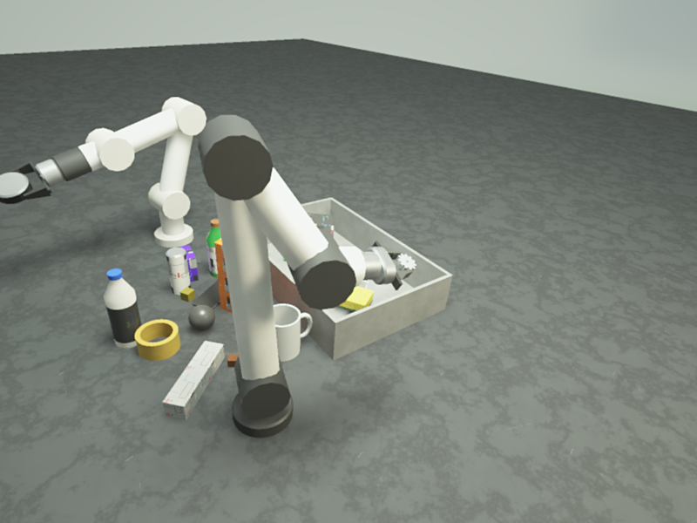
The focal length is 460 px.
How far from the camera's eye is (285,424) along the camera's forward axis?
963 millimetres

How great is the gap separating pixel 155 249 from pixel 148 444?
2.565ft

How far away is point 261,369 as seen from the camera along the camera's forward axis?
882 millimetres

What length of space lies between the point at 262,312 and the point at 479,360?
635 millimetres

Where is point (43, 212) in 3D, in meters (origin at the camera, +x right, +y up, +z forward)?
(-1.123, 0.182, 1.714)

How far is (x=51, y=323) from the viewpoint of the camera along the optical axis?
1.20 meters

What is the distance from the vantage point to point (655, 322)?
1379 millimetres

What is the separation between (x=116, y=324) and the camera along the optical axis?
3.627 ft

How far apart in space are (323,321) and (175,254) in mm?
464

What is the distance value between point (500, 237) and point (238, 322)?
1252 mm

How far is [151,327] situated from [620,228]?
181.6 centimetres

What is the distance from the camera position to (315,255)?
74.1 centimetres

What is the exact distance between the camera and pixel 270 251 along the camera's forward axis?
5.173 ft

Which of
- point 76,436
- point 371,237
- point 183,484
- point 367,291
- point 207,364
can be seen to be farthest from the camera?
point 371,237

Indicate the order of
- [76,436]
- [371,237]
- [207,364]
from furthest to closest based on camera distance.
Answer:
[371,237] > [207,364] > [76,436]

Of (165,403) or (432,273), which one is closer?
(165,403)

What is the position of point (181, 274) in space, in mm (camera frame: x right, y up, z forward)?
(-467, -35, 1301)

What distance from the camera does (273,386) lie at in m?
0.89

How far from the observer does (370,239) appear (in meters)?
1.56

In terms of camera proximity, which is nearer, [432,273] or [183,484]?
[183,484]

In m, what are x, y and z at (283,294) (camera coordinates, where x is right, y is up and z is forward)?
(-0.181, -0.091, 1.293)

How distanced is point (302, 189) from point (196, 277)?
791 millimetres
